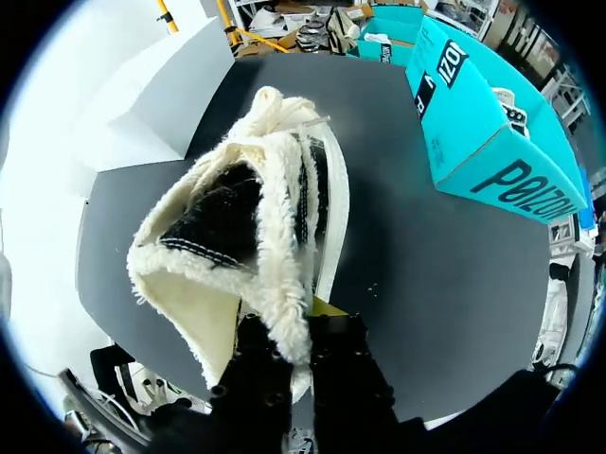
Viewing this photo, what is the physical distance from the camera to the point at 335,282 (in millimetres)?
216

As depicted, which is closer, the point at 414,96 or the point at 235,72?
the point at 414,96

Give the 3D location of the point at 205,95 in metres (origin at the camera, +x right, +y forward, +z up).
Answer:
(-0.184, 0.281, 0.244)

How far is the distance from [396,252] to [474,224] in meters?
0.145

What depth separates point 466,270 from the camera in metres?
0.200

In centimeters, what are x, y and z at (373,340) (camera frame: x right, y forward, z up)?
(8.1, 19.6, -13.5)

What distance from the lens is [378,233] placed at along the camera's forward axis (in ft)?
0.735

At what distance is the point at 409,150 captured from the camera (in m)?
0.245

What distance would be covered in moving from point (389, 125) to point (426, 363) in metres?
0.346

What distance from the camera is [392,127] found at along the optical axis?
0.838 ft

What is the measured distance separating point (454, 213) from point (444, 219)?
2.2cm

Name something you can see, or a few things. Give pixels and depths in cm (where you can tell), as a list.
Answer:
- white box (162, 95): 18.1 cm
- shoe (257, 228)
- teal shoebox (473, 124)

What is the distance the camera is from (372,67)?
29.1cm

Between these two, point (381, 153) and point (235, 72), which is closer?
point (381, 153)

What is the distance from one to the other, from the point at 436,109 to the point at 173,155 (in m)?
0.407

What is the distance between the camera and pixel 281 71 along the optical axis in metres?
0.303

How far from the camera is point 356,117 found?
26.3 cm
